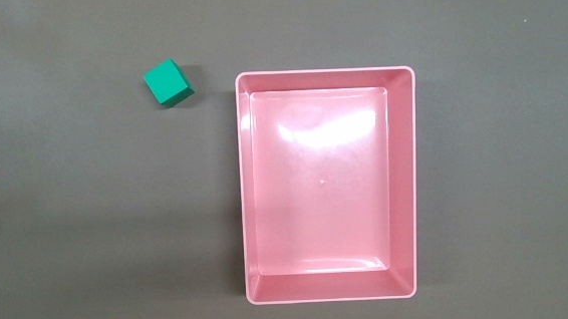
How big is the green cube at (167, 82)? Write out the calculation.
Real size ≈ 5.8 cm
Edges: (157, 67), (179, 101)
Apparent size = √((179 - 157)² + (101 - 67)²) = 40 px
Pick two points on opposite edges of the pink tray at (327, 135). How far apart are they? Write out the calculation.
Real size ≈ 32.5 cm
Edges: (324, 70), (333, 299)
Apparent size = √((333 - 324)² + (299 - 70)²) = 229 px
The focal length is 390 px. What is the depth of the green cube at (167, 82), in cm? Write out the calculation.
Depth = focal length · real size / apparent size = 390 · 5.8 / 40 = 56.5 cm
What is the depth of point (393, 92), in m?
0.59
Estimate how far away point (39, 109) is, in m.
0.61
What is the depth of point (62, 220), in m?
0.63
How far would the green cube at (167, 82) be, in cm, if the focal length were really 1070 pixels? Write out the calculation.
Depth = focal length · real size / apparent size = 1070 · 5.8 / 40 = 155.2 cm
